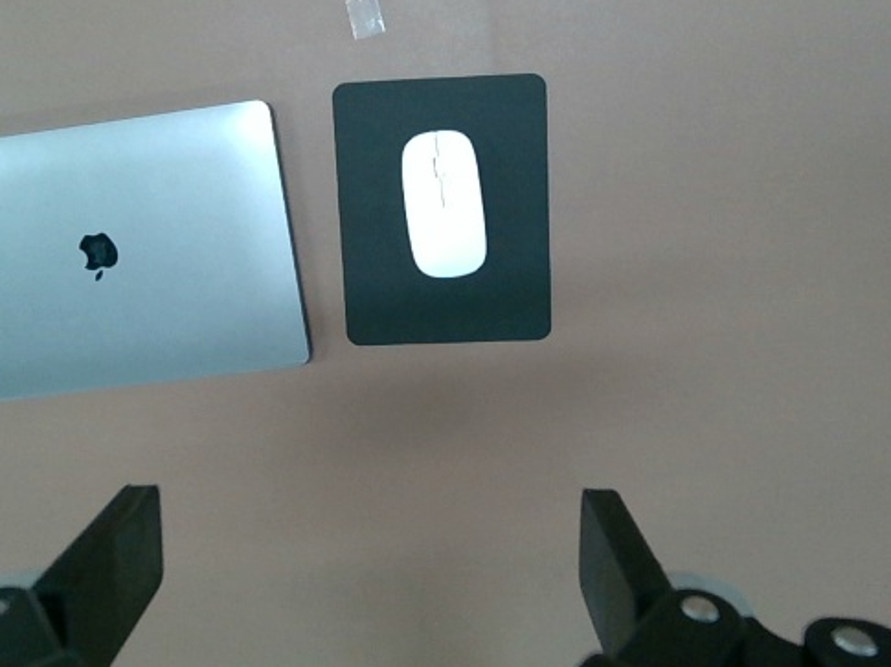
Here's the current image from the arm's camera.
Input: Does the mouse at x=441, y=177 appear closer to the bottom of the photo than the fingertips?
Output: No.
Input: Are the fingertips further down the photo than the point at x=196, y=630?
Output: No.
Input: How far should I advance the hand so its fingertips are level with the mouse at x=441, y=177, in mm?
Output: The mouse at x=441, y=177 is 390 mm ahead.
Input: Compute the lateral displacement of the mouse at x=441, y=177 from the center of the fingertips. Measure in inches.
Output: 1.1 in to the right.
